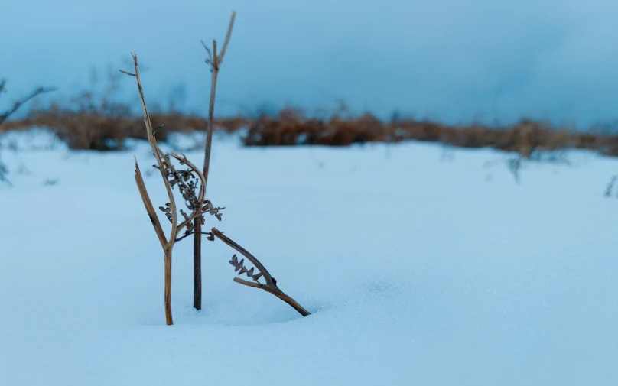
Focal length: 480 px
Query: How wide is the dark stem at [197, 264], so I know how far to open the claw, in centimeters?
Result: 1.0 cm
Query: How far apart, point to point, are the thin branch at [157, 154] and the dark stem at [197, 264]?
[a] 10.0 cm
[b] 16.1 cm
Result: [b] 16.1 cm
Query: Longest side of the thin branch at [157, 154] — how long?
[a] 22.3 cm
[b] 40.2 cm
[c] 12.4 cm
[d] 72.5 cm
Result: [a] 22.3 cm
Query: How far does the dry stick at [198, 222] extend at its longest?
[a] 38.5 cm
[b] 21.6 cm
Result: [a] 38.5 cm
